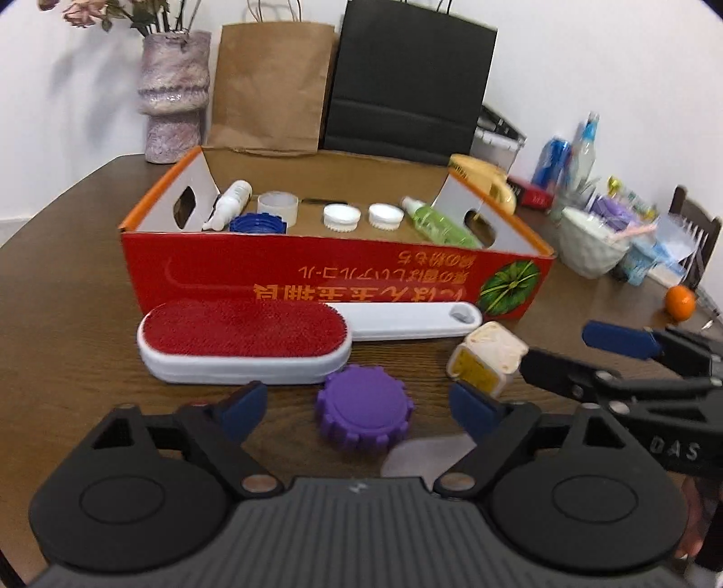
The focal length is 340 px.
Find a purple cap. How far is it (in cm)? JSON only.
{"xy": [363, 414], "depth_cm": 17.0}
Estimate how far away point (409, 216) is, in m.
0.430
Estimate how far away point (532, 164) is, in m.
0.676
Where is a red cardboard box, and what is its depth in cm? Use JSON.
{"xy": [316, 276], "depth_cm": 21.7}
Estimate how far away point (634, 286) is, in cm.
45.2
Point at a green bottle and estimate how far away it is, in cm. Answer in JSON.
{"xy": [434, 222], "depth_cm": 36.9}
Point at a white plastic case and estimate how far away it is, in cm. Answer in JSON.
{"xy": [420, 457], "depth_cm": 17.2}
